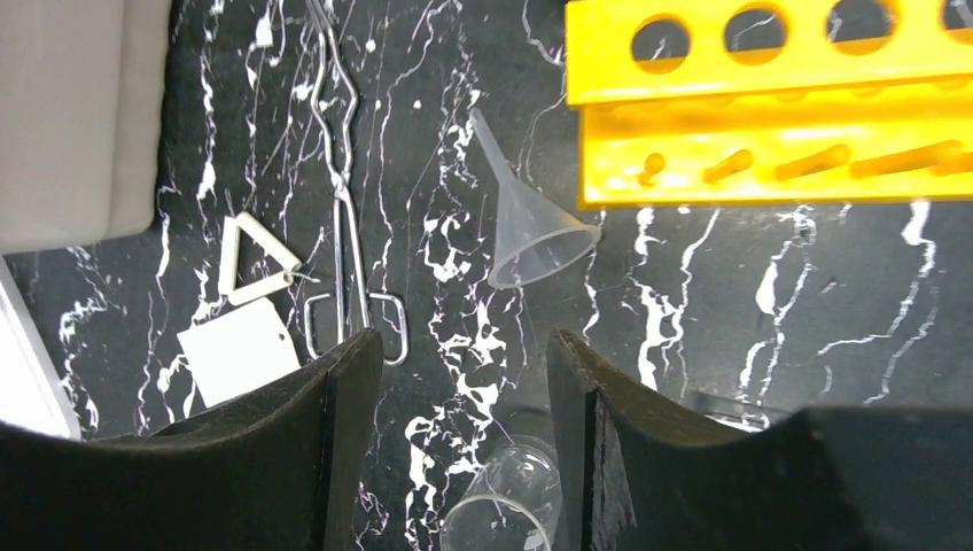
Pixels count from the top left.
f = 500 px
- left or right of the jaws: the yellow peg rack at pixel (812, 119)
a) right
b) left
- a
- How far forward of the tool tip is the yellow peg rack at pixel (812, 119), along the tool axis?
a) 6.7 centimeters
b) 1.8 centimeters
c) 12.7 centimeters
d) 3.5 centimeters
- c
